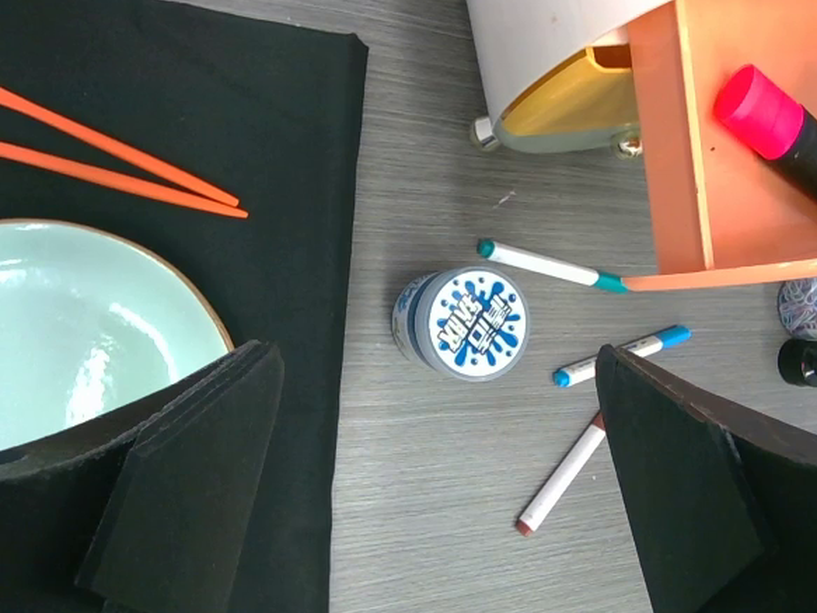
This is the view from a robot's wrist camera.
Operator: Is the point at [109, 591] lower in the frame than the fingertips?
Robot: Yes.
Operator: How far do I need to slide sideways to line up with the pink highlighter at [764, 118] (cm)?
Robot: Probably 13.2cm to the right.
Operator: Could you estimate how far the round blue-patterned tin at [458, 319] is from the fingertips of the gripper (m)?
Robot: Close to 0.151m.
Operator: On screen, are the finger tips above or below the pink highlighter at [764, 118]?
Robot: The finger tips appear below the pink highlighter at [764, 118] in the frame.
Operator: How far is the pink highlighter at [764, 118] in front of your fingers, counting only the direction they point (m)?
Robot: About 0.111m, forward only.
